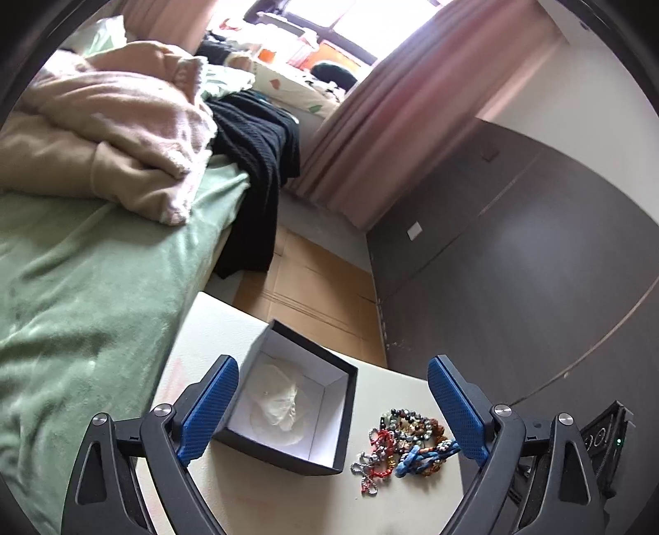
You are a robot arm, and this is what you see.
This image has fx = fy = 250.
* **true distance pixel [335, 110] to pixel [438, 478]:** 147.3 cm
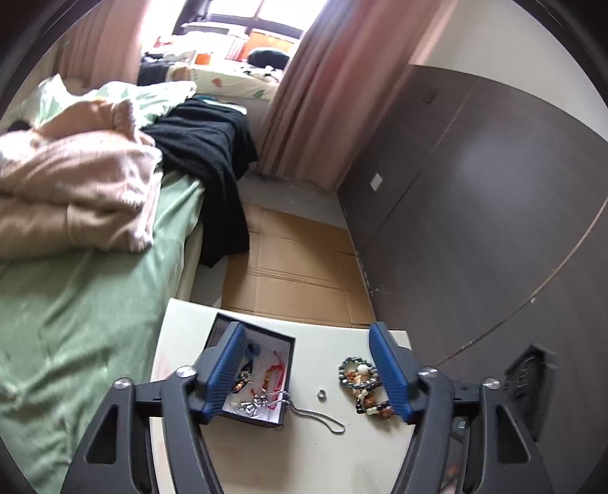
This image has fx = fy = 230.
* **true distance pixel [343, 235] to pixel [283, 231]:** 39.4 cm
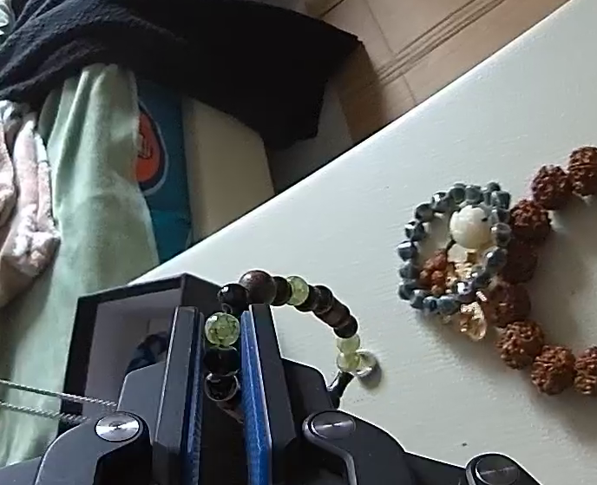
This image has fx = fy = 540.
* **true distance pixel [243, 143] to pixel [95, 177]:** 32.0 cm
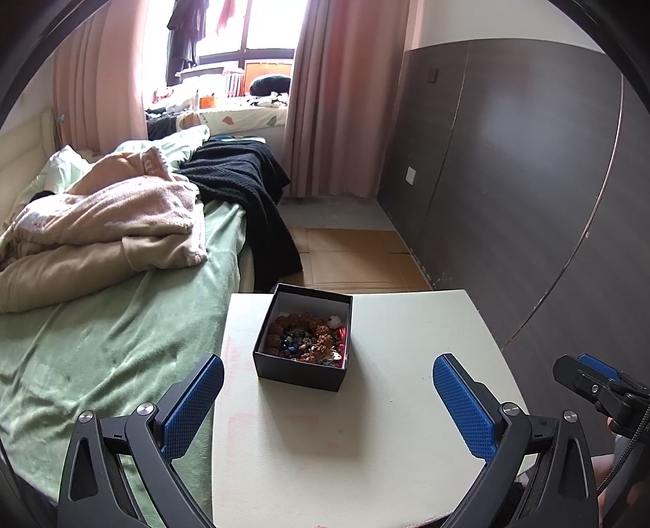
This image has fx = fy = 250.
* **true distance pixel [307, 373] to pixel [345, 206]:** 150.4 cm
